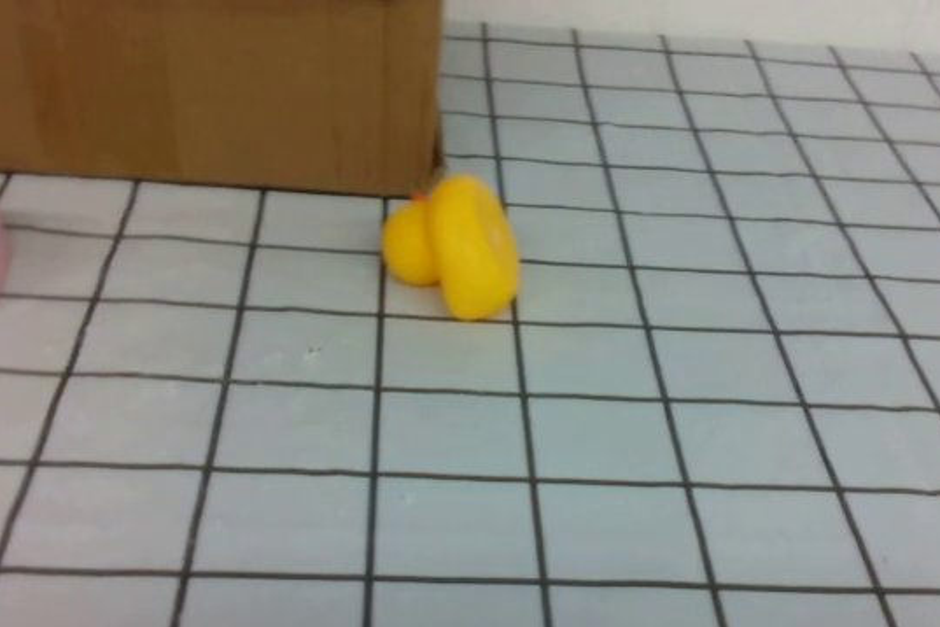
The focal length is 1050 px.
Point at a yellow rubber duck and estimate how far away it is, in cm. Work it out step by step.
Location: (448, 237)
Endpoints: (420, 196), (492, 314)
Apparent size = √((492 − 420)² + (314 − 196)²) = 138 px
Real size ≈ 4.8 cm
Distance = focal length × real size / apparent size = 1050 × 4.8 / 138 = 36.5 cm
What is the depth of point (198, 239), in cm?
38.3
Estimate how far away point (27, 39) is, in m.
0.36
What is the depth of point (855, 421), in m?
0.35
